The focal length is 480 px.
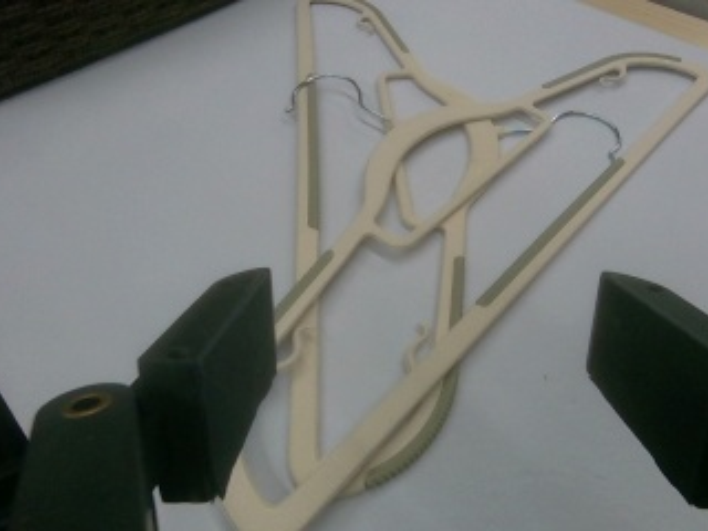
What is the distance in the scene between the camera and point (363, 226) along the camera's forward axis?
0.868 feet

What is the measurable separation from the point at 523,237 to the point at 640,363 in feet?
0.60

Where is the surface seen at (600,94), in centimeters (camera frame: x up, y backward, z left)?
(12.3, -33.2, -17.8)

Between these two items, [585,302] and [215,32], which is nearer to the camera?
[585,302]

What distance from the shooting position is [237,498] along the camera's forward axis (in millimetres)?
187

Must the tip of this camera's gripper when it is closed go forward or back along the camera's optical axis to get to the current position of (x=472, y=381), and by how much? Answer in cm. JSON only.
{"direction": "forward", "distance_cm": 9.8}

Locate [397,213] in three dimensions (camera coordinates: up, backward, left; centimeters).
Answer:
(3.0, -27.3, -2.5)

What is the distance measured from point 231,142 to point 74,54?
15.7 cm

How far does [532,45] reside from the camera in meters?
0.37

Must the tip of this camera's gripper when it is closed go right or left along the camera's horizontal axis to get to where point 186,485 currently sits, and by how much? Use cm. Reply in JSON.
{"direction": "left", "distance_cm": 4.1}

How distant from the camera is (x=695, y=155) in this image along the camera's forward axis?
289 mm

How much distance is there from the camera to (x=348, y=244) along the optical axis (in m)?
0.26

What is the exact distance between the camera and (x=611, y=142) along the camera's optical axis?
0.30 meters

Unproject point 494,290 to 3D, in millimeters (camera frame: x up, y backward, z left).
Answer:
(-13, -234, -70)

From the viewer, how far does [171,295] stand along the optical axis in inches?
9.80

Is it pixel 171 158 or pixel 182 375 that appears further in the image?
pixel 171 158

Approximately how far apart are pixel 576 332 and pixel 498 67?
0.744 ft

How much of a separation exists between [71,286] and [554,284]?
247mm

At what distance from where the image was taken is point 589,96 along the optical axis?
1.086 ft

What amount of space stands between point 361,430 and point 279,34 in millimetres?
334

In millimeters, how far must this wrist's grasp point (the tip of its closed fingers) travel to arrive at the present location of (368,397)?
110

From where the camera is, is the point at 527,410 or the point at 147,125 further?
the point at 147,125

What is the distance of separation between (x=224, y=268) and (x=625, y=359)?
0.682ft

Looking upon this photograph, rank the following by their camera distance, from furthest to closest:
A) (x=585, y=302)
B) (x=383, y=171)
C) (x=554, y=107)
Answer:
(x=554, y=107), (x=383, y=171), (x=585, y=302)

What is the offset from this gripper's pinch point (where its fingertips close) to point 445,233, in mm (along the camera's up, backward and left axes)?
(24, -148, -33)

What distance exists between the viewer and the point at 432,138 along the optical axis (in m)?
0.31

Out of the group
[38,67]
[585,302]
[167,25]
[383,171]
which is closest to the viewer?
[585,302]
